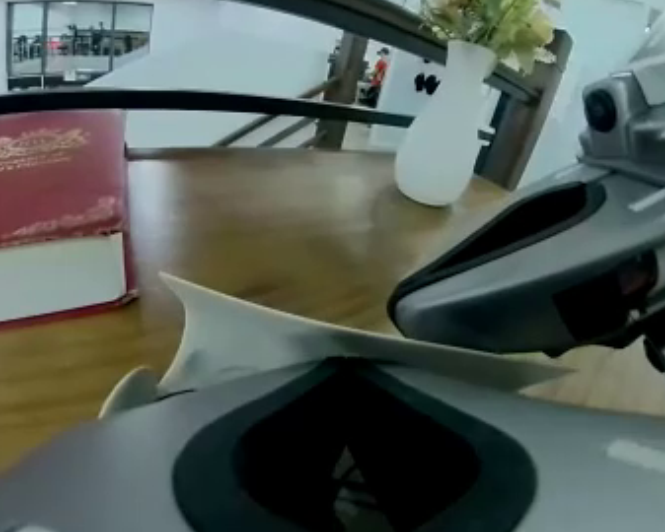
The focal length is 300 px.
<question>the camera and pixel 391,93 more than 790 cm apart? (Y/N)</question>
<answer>N</answer>
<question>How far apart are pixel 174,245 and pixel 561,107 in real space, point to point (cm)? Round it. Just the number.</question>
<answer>336</answer>
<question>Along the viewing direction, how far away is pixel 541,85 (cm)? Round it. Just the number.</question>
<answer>89</answer>
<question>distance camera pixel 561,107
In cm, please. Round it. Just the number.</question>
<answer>216</answer>
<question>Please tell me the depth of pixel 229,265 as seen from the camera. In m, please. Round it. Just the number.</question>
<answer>0.20</answer>
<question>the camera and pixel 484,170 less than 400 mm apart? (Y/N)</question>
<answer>N</answer>
